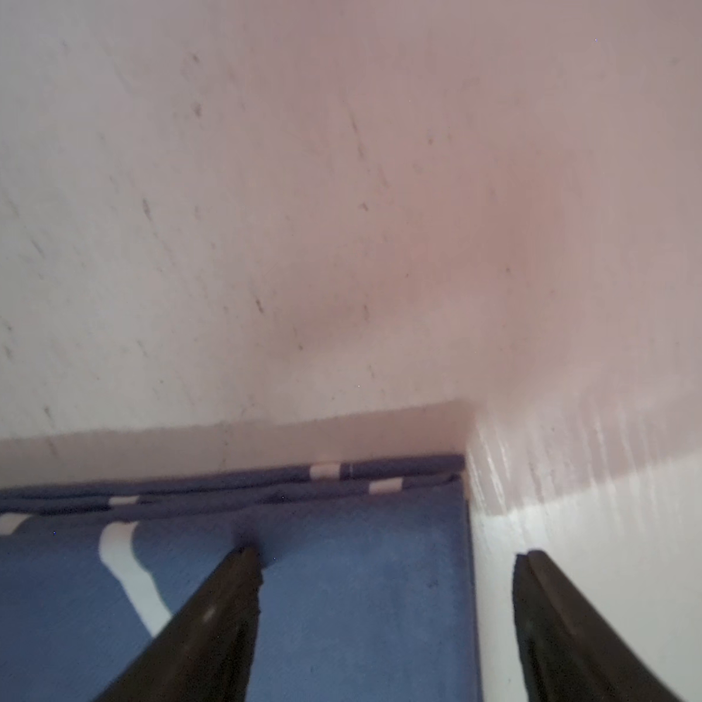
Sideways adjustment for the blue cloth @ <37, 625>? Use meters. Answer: left by 0.100
